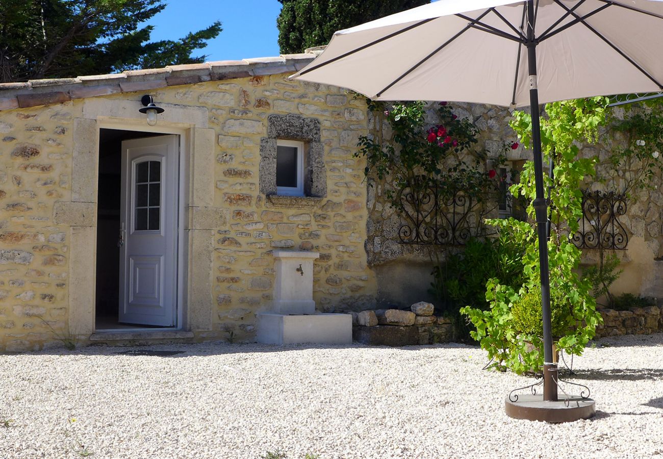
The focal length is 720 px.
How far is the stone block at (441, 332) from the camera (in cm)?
704.7
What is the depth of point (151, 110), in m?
6.48
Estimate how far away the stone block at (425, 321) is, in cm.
697.3
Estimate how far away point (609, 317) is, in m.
7.89
